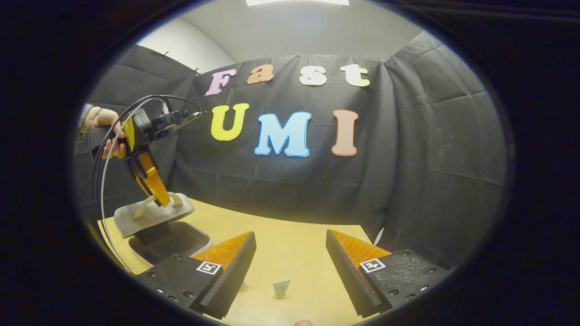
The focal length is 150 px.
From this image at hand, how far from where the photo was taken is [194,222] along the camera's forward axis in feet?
1.85

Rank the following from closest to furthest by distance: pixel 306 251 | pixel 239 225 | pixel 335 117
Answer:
pixel 306 251 → pixel 239 225 → pixel 335 117

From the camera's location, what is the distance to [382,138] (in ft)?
2.31

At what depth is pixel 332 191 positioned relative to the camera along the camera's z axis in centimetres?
79.5

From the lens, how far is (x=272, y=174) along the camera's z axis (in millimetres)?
840

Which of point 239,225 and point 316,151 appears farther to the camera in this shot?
point 316,151

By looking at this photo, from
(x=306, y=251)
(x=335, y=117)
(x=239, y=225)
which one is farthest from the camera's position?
(x=335, y=117)

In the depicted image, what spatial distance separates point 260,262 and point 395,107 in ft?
3.74

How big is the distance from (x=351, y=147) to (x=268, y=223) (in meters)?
0.63

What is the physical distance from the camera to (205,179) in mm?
902

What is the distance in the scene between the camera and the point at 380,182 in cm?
73.8

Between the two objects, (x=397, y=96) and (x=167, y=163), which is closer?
(x=397, y=96)

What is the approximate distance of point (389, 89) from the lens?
25.53 inches

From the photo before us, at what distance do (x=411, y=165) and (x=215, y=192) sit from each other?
3.924ft

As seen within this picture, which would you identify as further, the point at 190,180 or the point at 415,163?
the point at 190,180

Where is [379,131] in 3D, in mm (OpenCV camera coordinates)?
(528, -293, 705)

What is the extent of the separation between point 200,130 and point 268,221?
816 millimetres

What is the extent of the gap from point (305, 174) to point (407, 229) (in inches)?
27.31

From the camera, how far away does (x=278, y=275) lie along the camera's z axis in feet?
1.12

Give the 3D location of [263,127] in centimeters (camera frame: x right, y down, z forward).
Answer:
(-14.4, -33.4, 82.8)

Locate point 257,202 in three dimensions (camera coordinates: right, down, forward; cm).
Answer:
(-18.1, 16.9, 86.4)

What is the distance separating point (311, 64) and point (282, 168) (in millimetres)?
842

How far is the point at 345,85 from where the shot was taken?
2.373ft
